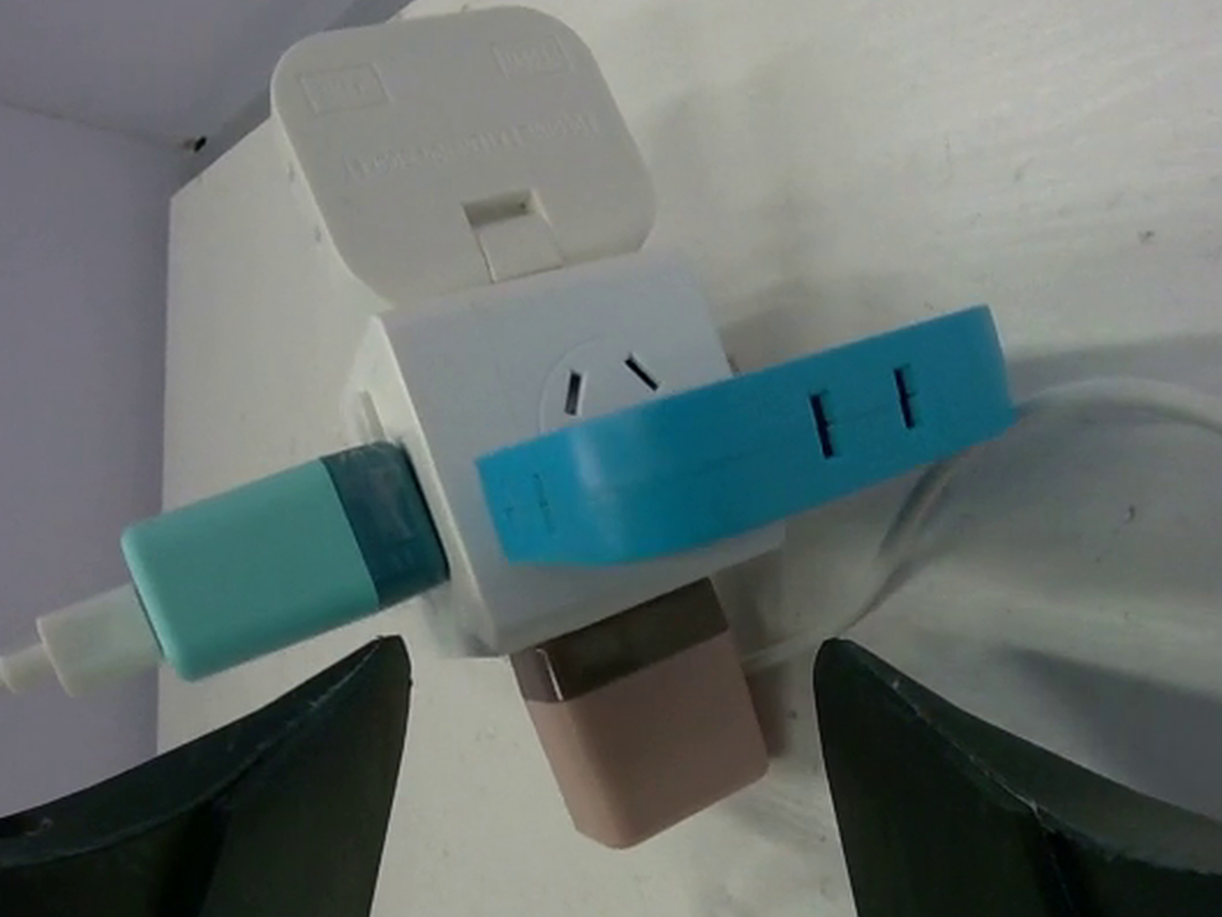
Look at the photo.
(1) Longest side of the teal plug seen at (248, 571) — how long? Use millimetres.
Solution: Approximately 45 mm.
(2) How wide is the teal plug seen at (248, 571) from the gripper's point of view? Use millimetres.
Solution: Around 26 mm, I'd say.
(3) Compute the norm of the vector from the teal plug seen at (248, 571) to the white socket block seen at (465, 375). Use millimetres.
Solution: About 45 mm apart.
